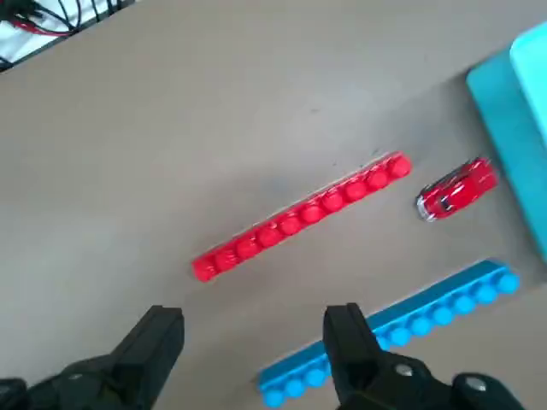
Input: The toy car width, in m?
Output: My estimate is 0.050 m.
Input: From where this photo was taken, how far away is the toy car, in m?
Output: Maybe 0.426 m.
